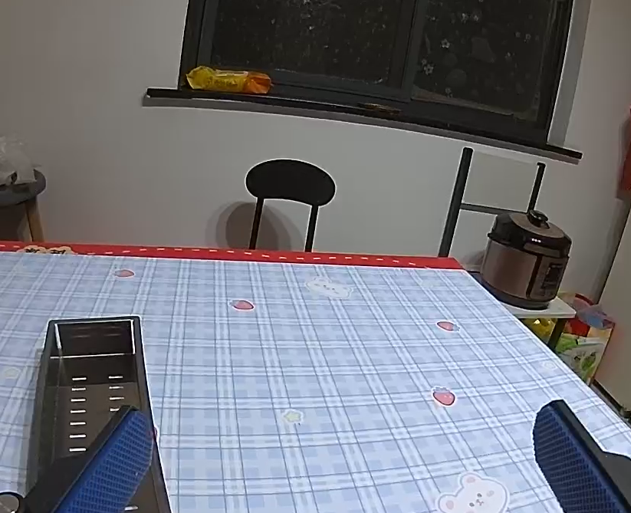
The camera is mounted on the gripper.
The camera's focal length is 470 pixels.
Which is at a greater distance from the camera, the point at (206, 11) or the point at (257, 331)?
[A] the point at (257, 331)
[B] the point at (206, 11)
B

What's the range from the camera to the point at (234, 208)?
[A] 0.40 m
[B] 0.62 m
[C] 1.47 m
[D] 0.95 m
C

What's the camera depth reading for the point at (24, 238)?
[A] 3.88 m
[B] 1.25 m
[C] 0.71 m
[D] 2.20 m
B

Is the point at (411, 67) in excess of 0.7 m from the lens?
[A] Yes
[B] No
A

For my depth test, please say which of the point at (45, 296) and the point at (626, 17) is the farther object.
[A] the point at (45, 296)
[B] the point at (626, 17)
B

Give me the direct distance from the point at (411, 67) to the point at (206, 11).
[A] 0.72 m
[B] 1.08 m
A

